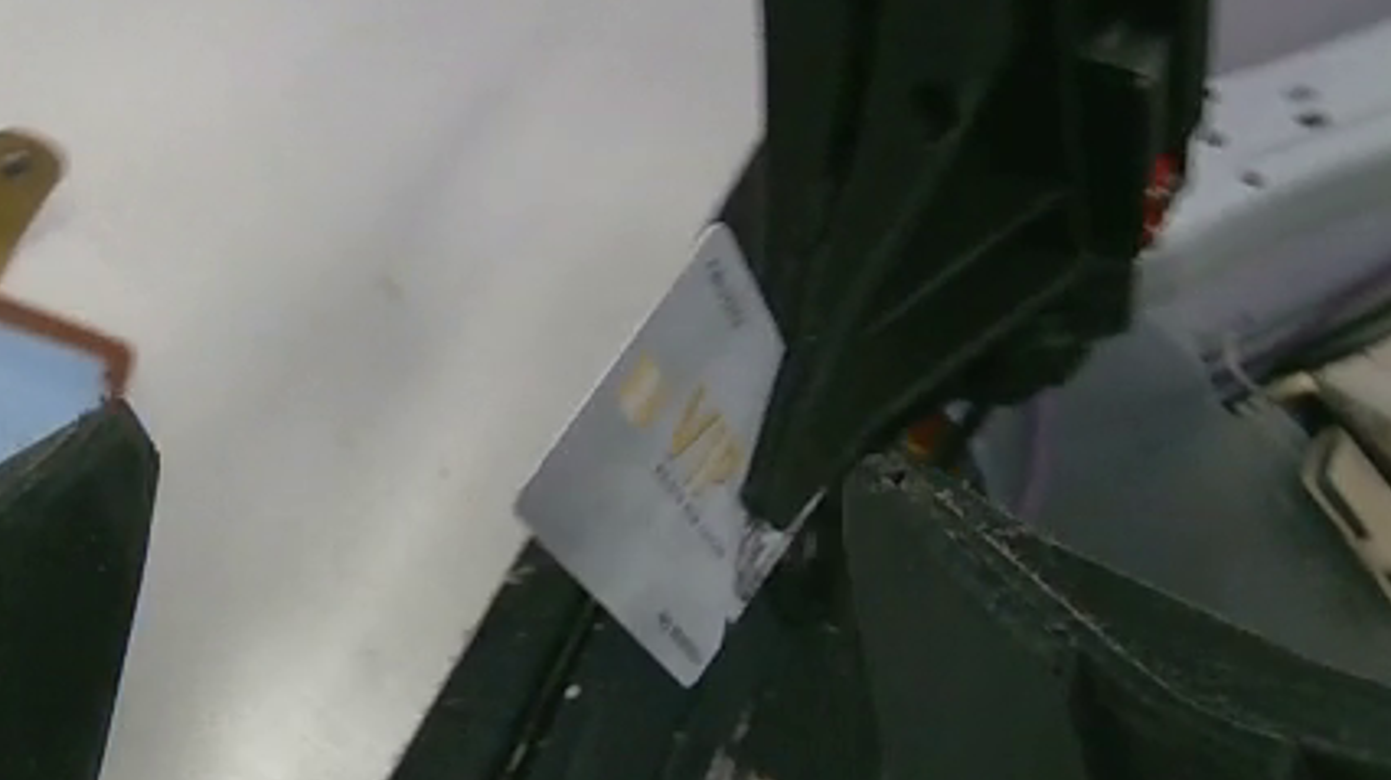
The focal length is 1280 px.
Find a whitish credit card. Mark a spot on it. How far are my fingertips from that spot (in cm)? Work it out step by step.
Where the fingertips would meet: at (495, 487), depth ≈ 14.9 cm
Whitish credit card: at (631, 504), depth ≈ 20.5 cm
Forward = object depth − fingertip depth = 20.5 − 14.9 = 5.6 cm
Right of the fingertips ≈ 1.9 cm
Down from the fingertips ≈ 1.0 cm
Straight-line distance = √(forward² + right² + down²) = √(5.6² + 1.9² + 1.0²) = 6.0 cm
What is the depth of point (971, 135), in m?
0.218
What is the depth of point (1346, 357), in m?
0.757
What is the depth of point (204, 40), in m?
0.441
